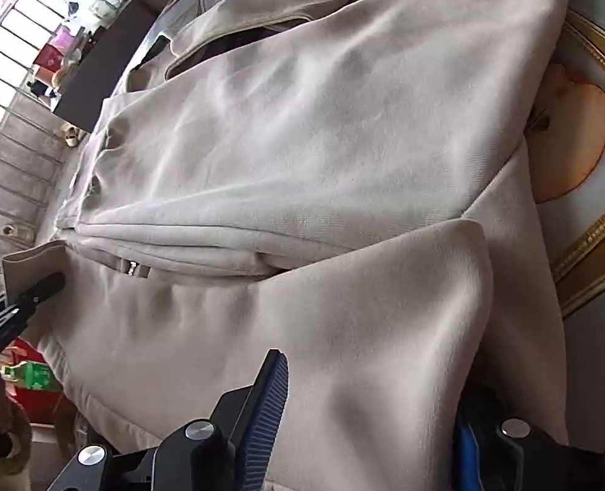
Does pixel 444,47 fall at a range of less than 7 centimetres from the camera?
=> no
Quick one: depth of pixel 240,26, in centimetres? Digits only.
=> 24
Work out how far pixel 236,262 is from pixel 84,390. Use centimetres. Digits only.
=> 16
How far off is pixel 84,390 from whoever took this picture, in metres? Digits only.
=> 0.22
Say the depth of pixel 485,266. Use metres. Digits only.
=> 0.09
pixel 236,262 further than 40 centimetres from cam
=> no
